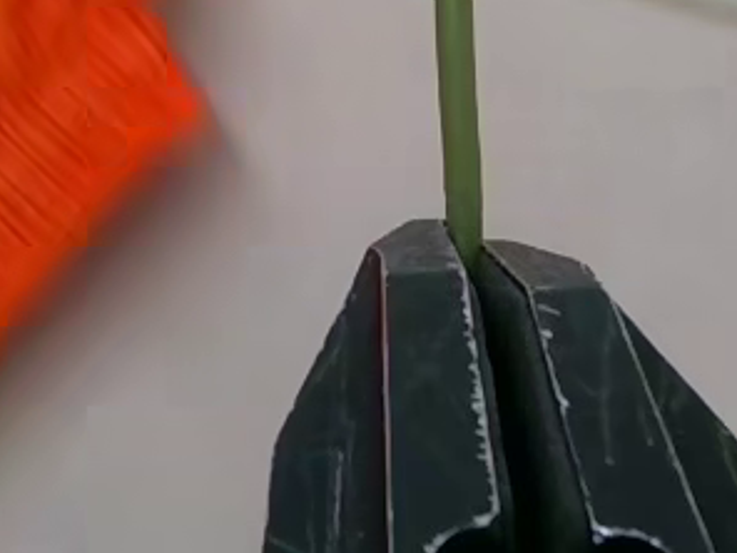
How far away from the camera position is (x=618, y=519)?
60 millimetres

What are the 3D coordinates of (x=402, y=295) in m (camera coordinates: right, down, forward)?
(0.003, 0.001, 0.076)

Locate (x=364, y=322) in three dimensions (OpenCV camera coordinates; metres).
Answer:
(0.000, 0.003, 0.076)

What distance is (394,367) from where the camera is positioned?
2.72 inches

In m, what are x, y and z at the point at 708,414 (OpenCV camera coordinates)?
(0.024, 0.010, 0.068)

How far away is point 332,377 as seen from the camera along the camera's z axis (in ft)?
0.237

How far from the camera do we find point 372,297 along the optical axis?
0.078m

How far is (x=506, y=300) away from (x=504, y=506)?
0.82 inches

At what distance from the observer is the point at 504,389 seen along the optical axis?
0.240 ft

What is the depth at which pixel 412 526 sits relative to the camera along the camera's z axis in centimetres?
5.9

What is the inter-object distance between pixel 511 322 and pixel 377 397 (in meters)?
0.014

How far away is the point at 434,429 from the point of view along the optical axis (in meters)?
0.065

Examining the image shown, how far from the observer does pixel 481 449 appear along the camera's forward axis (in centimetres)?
6.4

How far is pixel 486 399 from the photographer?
0.219 feet
